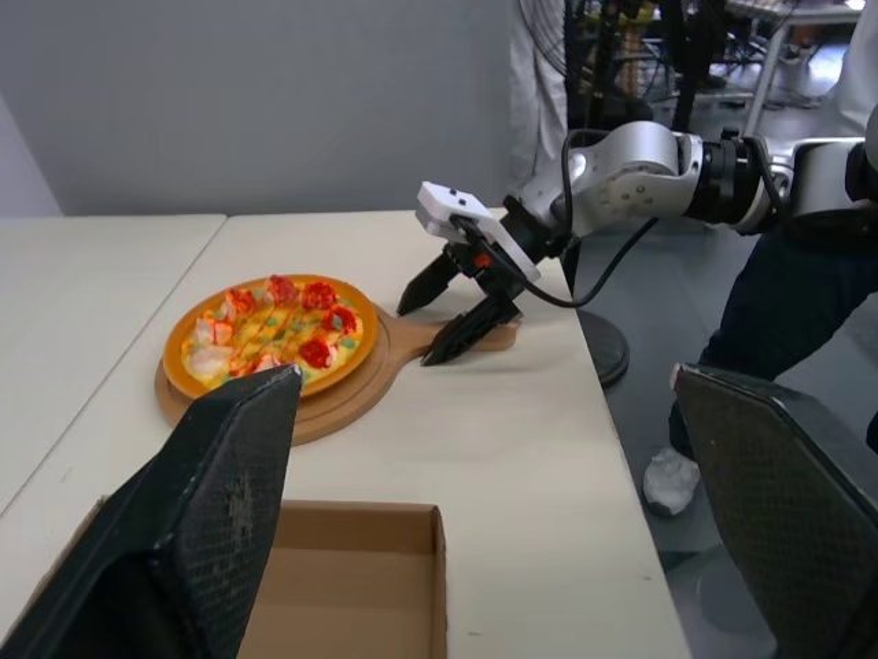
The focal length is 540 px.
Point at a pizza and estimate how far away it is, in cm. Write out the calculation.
Position in the image: (272, 323)
Edges: (187, 335), (362, 325)
Apparent size = sqrt((362 - 187)^2 + (335 - 325)^2) = 175 px
Real size ≈ 14.6 cm
Distance = focal length * real size / apparent size = 540 * 14.6 / 175 = 45.1 cm
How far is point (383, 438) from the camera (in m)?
0.386
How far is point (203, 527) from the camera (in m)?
0.061
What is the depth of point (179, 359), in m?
0.425
